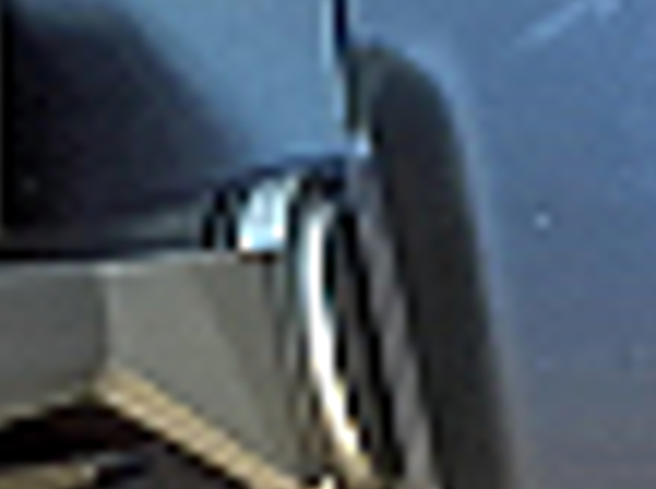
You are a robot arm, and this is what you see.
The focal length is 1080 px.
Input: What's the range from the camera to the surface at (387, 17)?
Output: 0.415 m.
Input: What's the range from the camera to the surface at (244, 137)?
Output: 0.470 m.
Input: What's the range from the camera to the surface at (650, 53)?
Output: 0.384 m.
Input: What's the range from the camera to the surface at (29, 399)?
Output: 0.225 m.
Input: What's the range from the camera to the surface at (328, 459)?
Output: 0.339 m.
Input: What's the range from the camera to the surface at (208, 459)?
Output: 0.297 m.
